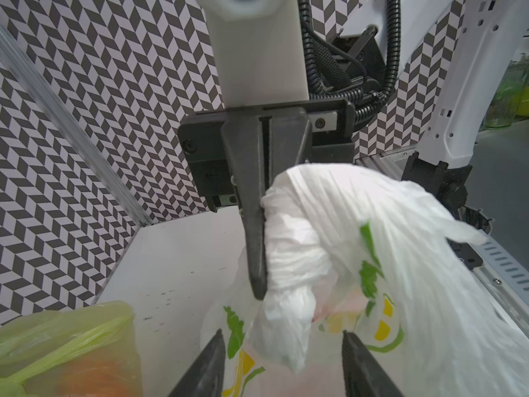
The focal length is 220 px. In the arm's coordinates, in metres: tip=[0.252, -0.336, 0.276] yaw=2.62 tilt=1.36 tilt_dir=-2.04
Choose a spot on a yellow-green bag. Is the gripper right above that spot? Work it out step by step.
Yellow-green bag: at (39, 343)
Going straight down, the gripper lands at: (272, 337)
Offset right in the image ~ -0.311 m
Offset up in the image ~ 0.069 m (measured in the arm's xy plane; from this camera angle, the point appears below the landing spot)
Image right, in the arm's axes = (cos(yaw), sin(yaw)) = (cos(2.62), sin(2.62)) = (-0.867, 0.498)
Image up, in the arm's axes = (-sin(yaw), cos(yaw)) = (-0.498, -0.867)
Move = offset right * image right + offset up * image up = -0.311 * (-0.867, 0.498) + 0.069 * (-0.498, -0.867) = (0.235, -0.215) m
Goal = tip + move = (0.252, -0.336) + (0.235, -0.215) = (0.487, -0.551) m
Distance to move = sqrt(0.235**2 + (-0.215)**2) = 0.319 m
Lined up (within 0.02 m)? 0.319 >= 0.02, so no
